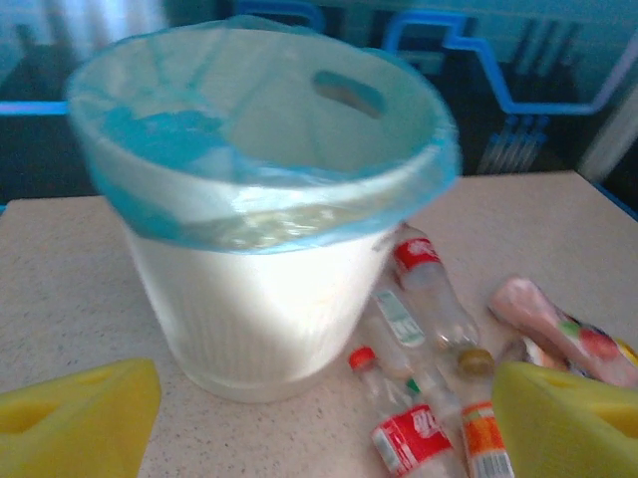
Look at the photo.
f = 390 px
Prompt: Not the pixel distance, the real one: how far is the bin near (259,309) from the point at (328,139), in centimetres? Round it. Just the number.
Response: 22

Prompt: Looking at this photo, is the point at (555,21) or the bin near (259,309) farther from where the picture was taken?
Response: point at (555,21)

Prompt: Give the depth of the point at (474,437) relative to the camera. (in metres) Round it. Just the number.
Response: 0.37

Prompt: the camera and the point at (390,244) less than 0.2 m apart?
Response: No.

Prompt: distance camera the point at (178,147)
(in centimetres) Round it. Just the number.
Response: 21

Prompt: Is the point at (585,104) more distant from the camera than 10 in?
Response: Yes.

